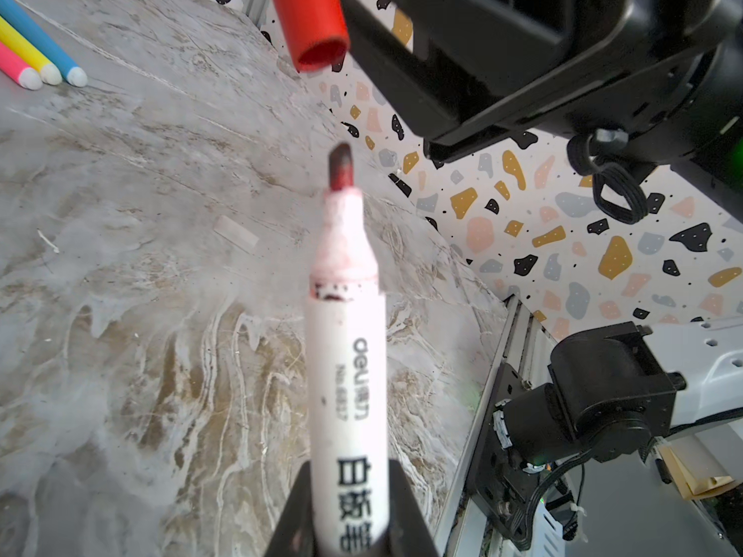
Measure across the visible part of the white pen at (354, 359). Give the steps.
True size ≈ 1.5 cm
Opposite edges: (306, 361), (386, 359)
Apparent size = √((386 - 306)² + (361 - 359)²) = 80 px
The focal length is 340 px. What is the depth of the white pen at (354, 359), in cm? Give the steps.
Distance = focal length × true size / apparent size = 340 × 1.5 / 80 = 6.4 cm
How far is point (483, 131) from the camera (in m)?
0.133
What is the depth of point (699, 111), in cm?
13.3
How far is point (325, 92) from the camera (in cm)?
67.7
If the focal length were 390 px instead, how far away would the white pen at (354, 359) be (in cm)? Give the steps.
Distance = focal length × true size / apparent size = 390 × 1.5 / 80 = 7.3 cm
